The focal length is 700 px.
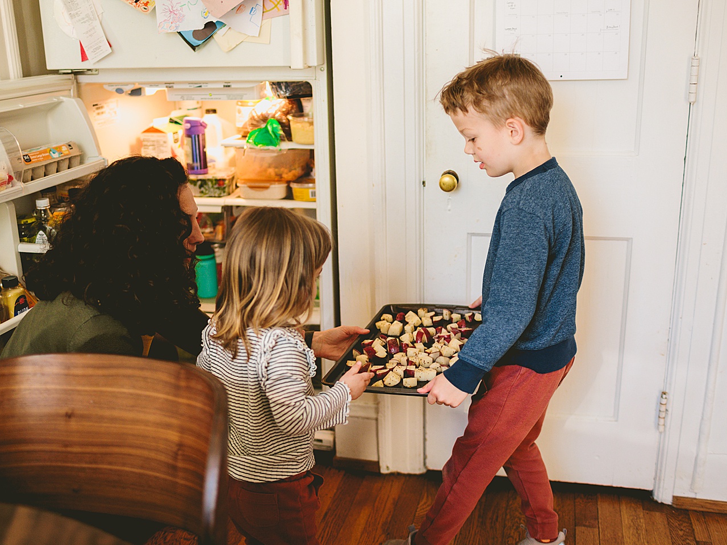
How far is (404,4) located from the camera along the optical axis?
1.86 metres

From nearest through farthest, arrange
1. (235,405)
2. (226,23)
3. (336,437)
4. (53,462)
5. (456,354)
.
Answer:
(53,462)
(235,405)
(456,354)
(226,23)
(336,437)

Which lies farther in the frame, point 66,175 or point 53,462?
point 66,175

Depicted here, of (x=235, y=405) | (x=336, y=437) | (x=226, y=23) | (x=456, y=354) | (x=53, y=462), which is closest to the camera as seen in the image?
(x=53, y=462)

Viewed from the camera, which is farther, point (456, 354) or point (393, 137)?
point (393, 137)

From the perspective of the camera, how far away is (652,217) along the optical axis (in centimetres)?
189

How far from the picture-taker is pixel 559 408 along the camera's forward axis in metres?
2.11

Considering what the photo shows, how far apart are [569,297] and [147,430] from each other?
93 cm

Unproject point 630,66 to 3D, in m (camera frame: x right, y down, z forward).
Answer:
(0.69, -0.53, 1.80)

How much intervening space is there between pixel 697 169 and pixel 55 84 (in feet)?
6.02

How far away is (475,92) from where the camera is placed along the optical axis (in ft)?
4.79

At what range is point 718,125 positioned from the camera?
1785 millimetres

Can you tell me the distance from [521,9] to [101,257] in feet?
3.99

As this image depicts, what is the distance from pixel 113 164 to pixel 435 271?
3.18 feet

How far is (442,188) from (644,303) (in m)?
0.65

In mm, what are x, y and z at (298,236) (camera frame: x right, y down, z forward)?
(-125, -70, 1343)

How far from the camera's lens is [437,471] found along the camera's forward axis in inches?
88.5

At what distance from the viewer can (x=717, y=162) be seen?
1.81 meters

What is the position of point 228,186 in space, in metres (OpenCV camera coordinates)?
(-0.47, -0.30, 2.45)

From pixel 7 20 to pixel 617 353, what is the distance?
2.01 m

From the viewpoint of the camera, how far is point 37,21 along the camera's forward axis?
7.15ft

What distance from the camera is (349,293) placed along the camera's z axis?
2150mm
